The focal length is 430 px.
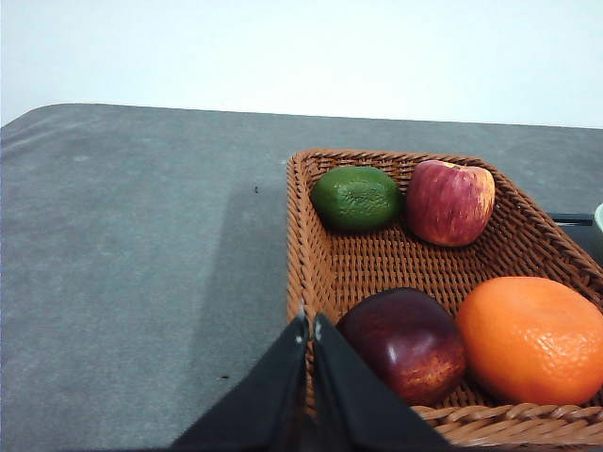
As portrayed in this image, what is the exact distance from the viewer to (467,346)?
0.230m

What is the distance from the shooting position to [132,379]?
25.4 centimetres

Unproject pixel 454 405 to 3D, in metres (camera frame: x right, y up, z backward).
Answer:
(0.078, -0.100, -0.239)

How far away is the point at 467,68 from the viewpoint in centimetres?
70.0

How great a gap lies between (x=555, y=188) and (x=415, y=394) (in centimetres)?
43.2

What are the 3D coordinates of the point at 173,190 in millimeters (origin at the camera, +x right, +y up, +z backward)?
(-151, 37, -463)

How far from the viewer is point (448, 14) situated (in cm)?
65.7

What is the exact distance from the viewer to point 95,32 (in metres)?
0.647

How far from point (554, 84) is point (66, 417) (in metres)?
0.803

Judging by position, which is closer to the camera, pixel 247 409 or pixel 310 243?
pixel 247 409

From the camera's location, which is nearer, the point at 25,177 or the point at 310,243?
the point at 310,243

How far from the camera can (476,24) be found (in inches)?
26.25

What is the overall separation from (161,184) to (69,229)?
0.112 m

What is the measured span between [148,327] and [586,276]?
286 millimetres

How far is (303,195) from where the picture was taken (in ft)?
1.086

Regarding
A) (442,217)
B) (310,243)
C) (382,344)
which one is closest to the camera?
(382,344)

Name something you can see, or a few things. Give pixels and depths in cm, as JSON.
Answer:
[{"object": "dark purple fruit", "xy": [405, 344], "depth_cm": 20.2}, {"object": "red apple", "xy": [450, 201], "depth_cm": 33.9}, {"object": "green fruit", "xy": [356, 198], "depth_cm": 35.6}, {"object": "orange", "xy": [532, 339], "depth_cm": 21.1}]

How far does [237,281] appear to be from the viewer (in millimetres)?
338
